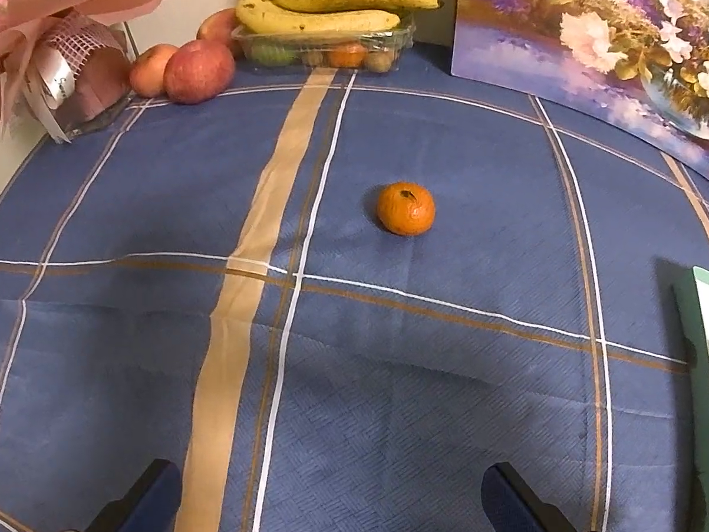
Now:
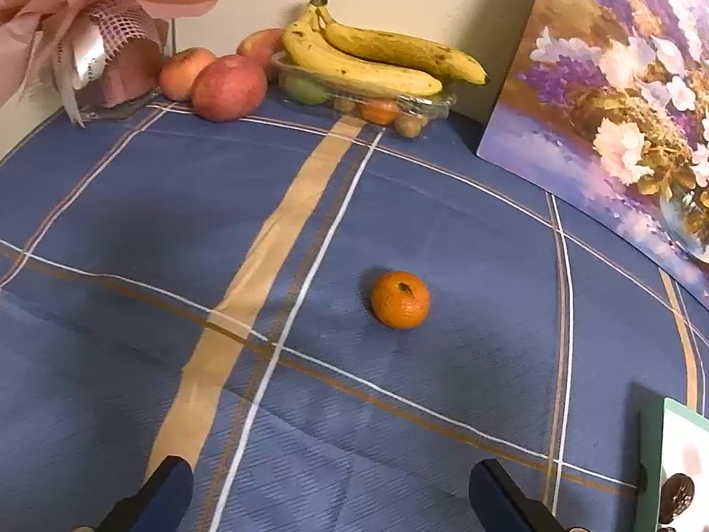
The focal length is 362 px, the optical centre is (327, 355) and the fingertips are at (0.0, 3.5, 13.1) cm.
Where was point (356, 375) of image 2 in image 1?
[379, 285]
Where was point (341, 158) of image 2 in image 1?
[321, 104]
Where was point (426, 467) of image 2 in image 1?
[466, 362]
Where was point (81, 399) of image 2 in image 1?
[118, 373]
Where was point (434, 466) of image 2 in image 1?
[474, 360]
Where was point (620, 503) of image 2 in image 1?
[674, 381]
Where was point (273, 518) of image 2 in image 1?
[324, 440]
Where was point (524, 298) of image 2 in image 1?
[526, 192]
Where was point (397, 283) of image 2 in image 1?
[398, 192]
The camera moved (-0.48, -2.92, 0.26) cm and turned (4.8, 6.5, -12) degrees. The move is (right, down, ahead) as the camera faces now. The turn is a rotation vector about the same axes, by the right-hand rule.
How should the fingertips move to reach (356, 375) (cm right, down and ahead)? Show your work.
Same point in image 1: (379, 285)
Lens distortion: small
Without the rotation = (379, 285) rotated by (-4.8, -6.5, 12) degrees = (347, 324)
Shift in y = 324 - 375 = -51 px
Pixels from centre = 324 - 355 = -31 px
Depth = (focal length * move down - pixels from centre * move ahead) / shift = (362 * (-2.92) - (-31) * 0.26) / (-51) = (-1057.04 - (-8.06)) / (-51) = -1048.98 / (-51) = 20.6 cm
Right of the camera = (x - centre x) * depth / focal length = (356 - 327) * 20.6 / 362 = 1.7 cm
Down from the camera = (y - centre y) * depth / focal length = (375 - 355) * 20.6 / 362 = 1.1 cm
Offset = (right, down, depth) - fingertips = (1.7, 1.1, 20.6) - (0.0, 3.5, 13.1) = (1.7, -2.4, 7.5) cm
Would closing now pinch that exact spot? no
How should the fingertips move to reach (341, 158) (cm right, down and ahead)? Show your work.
Same point in image 1: (321, 104)
Lens distortion: too large to triangulate
Depth: about 28.3 cm
Right of the camera: about 1.2 cm
Down from the camera: about -17.2 cm
Offset = (right, down, depth) - fingertips = (1.2, -17.2, 28.3) - (0.0, 3.5, 13.1) = (1.2, -20.7, 15.2) cm
Would closing now pinch that exact spot? no
